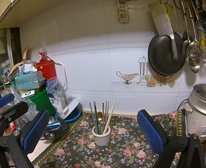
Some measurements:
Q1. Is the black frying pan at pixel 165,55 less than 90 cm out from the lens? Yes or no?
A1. Yes

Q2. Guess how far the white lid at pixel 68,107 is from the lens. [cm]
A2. About 60.2 cm.

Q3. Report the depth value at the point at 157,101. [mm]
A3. 604 mm.

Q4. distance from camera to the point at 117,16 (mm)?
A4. Estimated at 496 mm.

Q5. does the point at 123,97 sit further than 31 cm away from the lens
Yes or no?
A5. Yes

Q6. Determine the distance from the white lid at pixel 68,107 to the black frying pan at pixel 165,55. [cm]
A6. The distance is about 61.5 cm.

